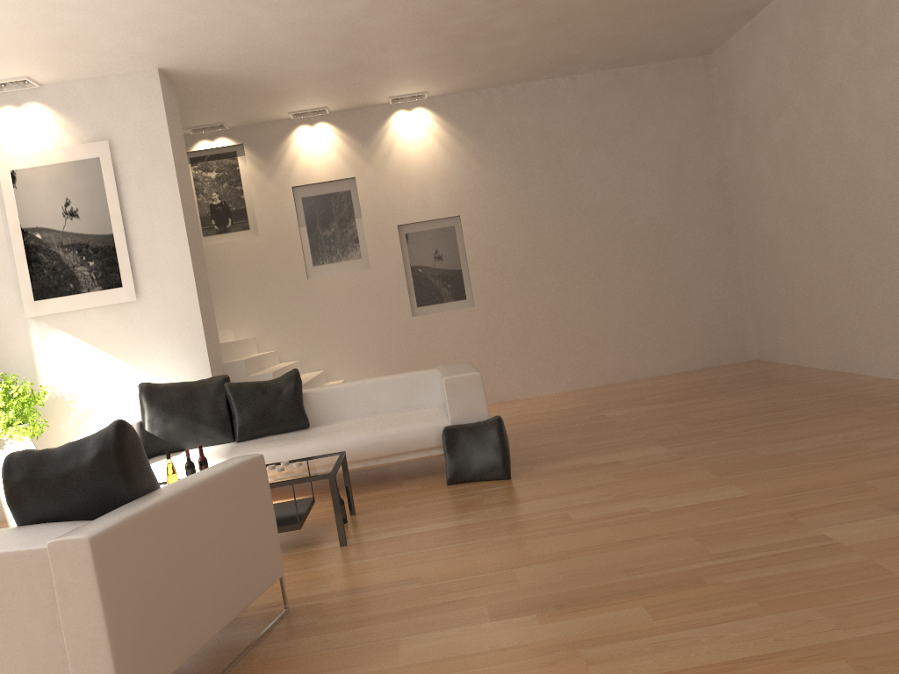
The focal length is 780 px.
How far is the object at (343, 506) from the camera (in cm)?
497.2
